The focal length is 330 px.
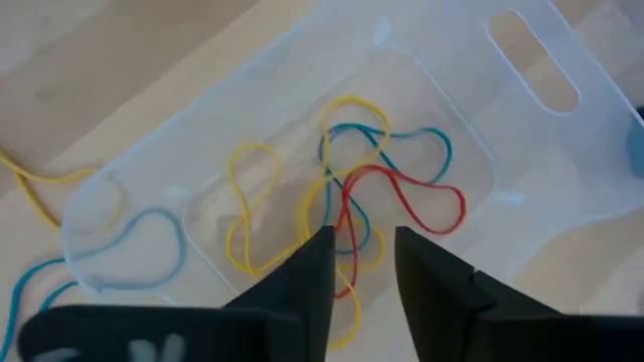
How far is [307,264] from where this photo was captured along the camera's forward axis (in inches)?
2.97

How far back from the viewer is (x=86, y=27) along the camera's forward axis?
0.589 ft

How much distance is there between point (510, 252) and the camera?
0.682 ft

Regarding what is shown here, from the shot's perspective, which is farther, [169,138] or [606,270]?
[606,270]

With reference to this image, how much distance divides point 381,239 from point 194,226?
0.355 feet

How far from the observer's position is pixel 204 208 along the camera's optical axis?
18.3cm

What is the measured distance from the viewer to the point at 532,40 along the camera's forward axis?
215 mm

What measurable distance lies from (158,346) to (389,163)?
17.2 cm

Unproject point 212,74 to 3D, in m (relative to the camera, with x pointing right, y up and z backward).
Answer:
(-0.065, 0.063, -0.187)

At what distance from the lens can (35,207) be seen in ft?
0.57

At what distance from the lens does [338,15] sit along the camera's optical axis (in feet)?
0.65

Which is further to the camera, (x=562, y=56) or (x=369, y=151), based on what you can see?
(x=562, y=56)

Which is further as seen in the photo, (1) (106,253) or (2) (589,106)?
(2) (589,106)

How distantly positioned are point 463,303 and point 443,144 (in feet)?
0.51

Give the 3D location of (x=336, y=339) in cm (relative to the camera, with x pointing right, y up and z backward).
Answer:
(0.7, -9.1, -19.0)

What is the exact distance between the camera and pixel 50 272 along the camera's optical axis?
0.17 metres

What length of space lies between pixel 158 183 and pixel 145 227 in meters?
0.03

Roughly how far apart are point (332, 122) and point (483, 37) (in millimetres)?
116

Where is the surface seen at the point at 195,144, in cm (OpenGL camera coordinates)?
(-7.4, 2.3, -18.5)

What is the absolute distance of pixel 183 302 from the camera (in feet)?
0.59

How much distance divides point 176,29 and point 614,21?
28.9 centimetres
